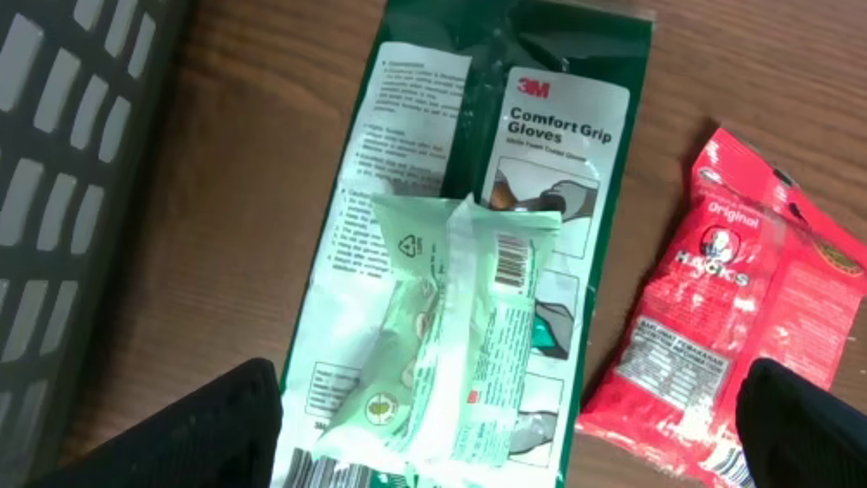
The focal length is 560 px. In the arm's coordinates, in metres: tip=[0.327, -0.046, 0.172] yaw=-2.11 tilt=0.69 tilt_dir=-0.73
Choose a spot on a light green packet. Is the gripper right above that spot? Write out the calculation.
Light green packet: pixel (428, 412)
Spot straight below the gripper: (449, 348)
Offset right in the image ~ -0.008 m
Offset up in the image ~ -0.024 m
Image right, in the arm's axes = (cos(yaw), sin(yaw)) = (cos(-2.11), sin(-2.11)) = (-0.513, -0.858)
Image up, in the arm's axes = (-sin(yaw), cos(yaw)) = (0.858, -0.513)
Move = offset right * image right + offset up * image up = -0.008 * (-0.513, -0.858) + (-0.024) * (0.858, -0.513) = (-0.016, 0.019) m
Target = tip + move = (0.327, -0.046) + (-0.016, 0.019) = (0.311, -0.027) m
Length of the move = sqrt((-0.016)**2 + 0.019**2) = 0.025 m
Lined up (within 0.02 m)? 0.025 >= 0.02, so no
